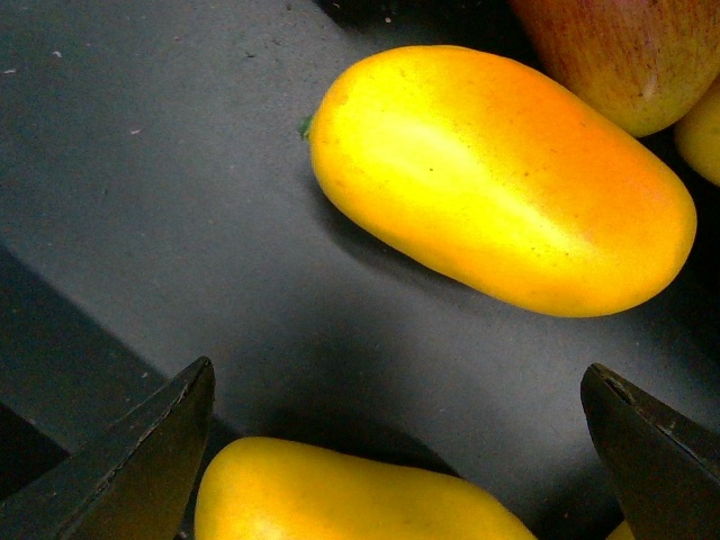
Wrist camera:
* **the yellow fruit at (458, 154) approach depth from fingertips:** 3 cm
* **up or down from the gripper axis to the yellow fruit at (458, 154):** Up
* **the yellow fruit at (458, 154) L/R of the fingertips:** Right
